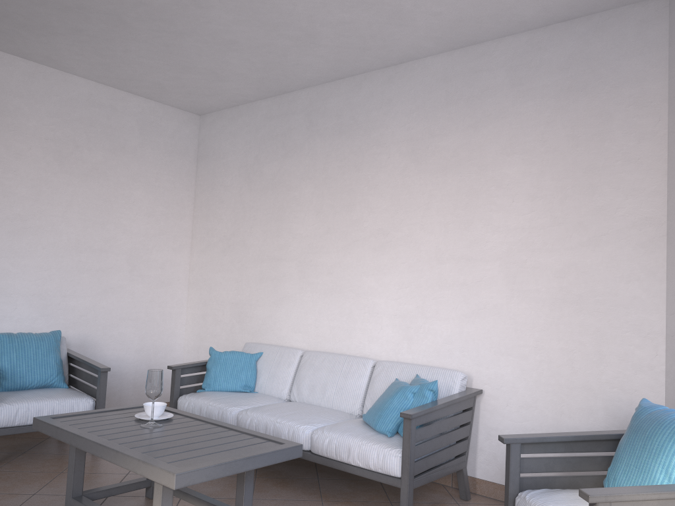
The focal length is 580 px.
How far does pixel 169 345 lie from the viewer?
5.54m

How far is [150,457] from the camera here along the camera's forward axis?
243cm

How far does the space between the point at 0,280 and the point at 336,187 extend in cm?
265

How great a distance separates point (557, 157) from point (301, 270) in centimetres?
216

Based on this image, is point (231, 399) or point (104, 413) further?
point (231, 399)

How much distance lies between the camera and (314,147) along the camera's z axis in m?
4.77

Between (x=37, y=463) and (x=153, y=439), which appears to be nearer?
(x=153, y=439)

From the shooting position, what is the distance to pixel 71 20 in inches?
152

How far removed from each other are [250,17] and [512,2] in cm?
158

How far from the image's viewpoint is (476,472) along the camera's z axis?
3633 mm

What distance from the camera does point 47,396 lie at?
3.94 meters

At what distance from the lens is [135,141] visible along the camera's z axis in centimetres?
529

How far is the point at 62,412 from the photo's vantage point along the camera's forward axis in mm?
3912

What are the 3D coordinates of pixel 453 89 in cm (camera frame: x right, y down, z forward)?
(79, -111, 398)

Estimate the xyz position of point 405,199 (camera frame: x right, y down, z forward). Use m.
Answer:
(0.48, -0.38, 4.15)

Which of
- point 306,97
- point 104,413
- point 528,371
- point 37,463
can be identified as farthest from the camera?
point 306,97

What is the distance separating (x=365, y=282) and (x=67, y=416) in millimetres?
2138

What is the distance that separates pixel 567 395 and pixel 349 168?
2239mm

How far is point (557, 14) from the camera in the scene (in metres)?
3.44

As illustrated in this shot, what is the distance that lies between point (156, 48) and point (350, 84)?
1463mm

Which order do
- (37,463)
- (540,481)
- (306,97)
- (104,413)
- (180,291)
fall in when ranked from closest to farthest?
(540,481)
(104,413)
(37,463)
(306,97)
(180,291)

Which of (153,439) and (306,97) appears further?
(306,97)

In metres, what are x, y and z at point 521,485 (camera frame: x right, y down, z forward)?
(0.82, 1.03, 2.60)
